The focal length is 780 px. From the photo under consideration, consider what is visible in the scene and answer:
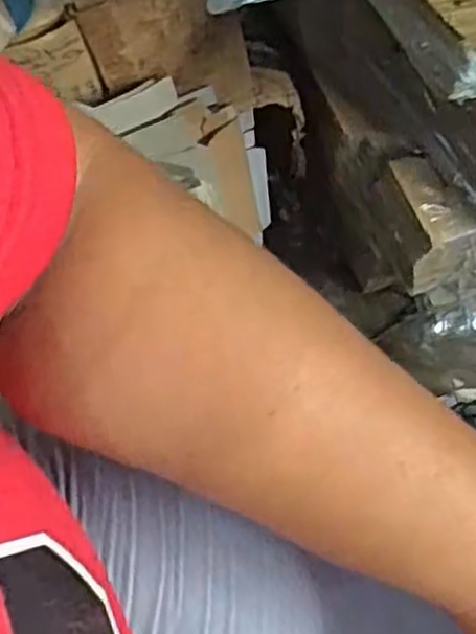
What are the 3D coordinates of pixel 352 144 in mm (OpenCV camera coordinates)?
(97, -147, 651)

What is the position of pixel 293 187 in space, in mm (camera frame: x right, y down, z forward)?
(57, -133, 789)

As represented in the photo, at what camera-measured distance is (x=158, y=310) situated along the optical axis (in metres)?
0.214

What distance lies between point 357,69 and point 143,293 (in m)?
0.512

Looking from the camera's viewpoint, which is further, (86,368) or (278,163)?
(278,163)

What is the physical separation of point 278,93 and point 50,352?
474 millimetres

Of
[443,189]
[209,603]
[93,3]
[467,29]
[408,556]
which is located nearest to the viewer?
[408,556]

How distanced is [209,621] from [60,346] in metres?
0.123

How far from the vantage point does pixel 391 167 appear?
63.8 centimetres

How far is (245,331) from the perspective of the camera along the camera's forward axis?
0.218 meters

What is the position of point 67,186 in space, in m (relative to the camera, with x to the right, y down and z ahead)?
(-0.046, -0.036, 0.215)

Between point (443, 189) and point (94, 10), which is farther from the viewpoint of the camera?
point (443, 189)

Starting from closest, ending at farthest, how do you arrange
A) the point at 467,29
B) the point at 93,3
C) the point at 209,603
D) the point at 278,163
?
the point at 209,603 < the point at 467,29 < the point at 93,3 < the point at 278,163

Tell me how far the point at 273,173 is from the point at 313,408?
566mm

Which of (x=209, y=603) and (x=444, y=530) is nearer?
(x=444, y=530)

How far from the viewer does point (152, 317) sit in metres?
0.214

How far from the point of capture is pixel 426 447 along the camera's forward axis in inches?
9.00

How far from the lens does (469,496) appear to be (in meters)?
0.226

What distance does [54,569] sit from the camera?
22.3cm

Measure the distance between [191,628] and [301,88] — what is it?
51.4 cm

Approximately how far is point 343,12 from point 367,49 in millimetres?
43

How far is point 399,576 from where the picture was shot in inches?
9.20

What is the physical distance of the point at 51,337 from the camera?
8.79 inches
